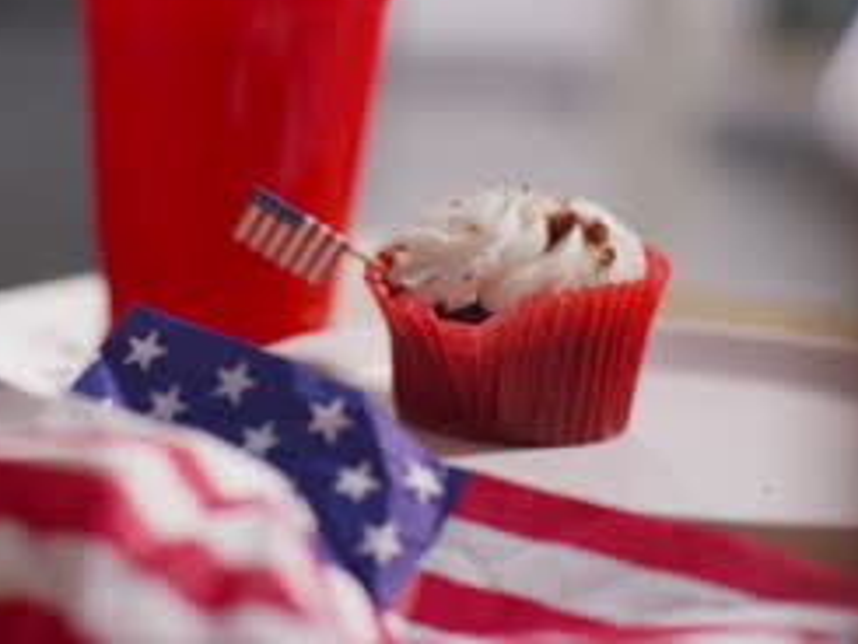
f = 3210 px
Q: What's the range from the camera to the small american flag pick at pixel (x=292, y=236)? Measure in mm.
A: Around 778 mm
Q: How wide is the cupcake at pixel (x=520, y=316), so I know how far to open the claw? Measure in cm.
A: Around 6.5 cm
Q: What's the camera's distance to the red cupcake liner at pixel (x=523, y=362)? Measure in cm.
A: Around 75.4 cm
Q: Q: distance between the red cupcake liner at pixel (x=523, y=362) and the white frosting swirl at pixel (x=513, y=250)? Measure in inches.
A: Around 1.5 in
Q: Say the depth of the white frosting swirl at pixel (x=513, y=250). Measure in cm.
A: Around 78.1 cm
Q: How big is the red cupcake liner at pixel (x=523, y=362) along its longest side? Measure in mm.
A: Around 60 mm
